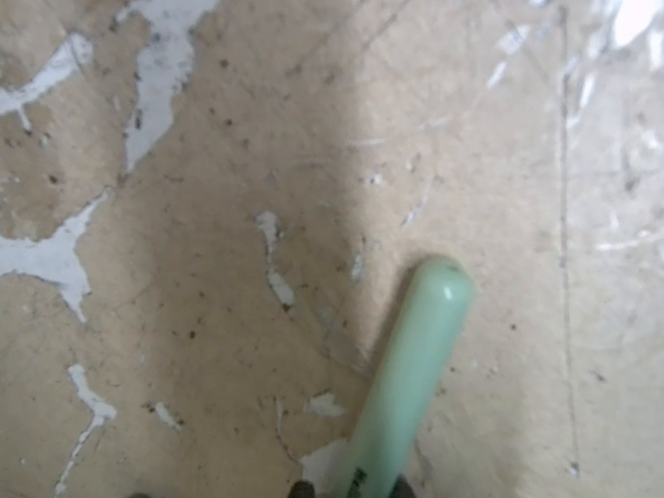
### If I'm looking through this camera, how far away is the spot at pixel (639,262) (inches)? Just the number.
2.7

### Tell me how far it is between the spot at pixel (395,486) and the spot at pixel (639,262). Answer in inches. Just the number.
2.4

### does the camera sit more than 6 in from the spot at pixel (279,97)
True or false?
false

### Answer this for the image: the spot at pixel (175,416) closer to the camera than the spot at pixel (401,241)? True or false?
false

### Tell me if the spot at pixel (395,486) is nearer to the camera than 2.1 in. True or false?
false

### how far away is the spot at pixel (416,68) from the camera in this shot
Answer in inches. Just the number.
2.7

